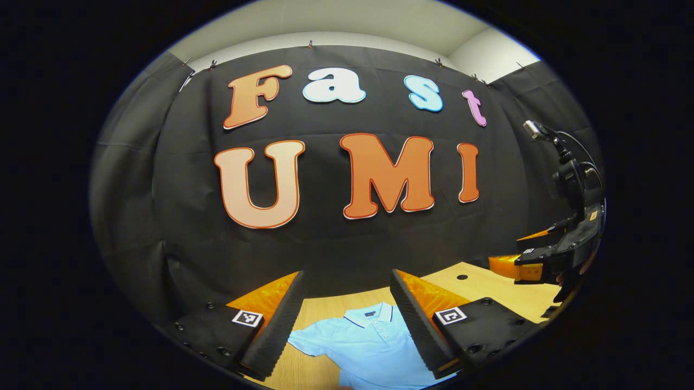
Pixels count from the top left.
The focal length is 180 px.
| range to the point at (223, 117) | 47.1 cm |
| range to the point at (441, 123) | 59.4 cm |
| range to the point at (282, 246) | 55.3 cm |
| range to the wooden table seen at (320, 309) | 52.1 cm |
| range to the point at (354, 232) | 58.3 cm |
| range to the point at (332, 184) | 54.8 cm |
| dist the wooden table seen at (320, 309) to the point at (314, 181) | 53.1 cm |
